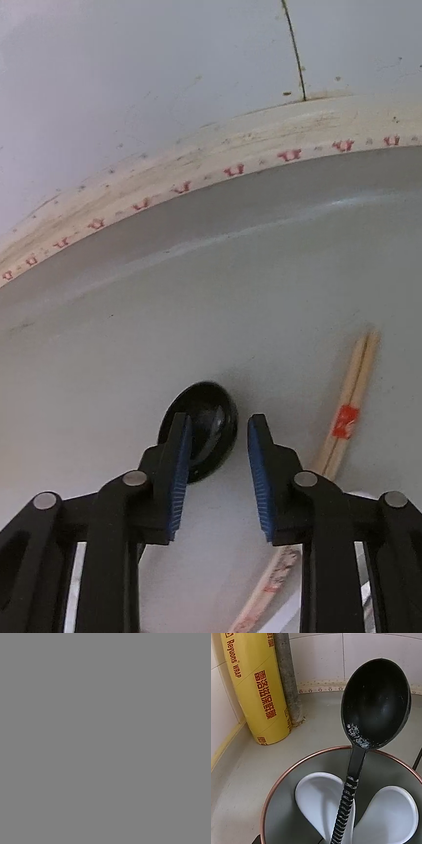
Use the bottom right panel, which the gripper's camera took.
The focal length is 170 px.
Between the spot at (234, 793) and the spot at (364, 641), the one that comes first in depth is the spot at (234, 793).
The nearer to the camera, of the spot at (212, 826) and the spot at (282, 693), is the spot at (212, 826).
Measured from the camera, the spot at (338, 667) sits behind the spot at (256, 657) by 15.5 cm.
The distance of the spot at (364, 641) from the spot at (222, 707) is about 33.3 cm.
The distance between the lens and the spot at (222, 707) is 29.1 cm.
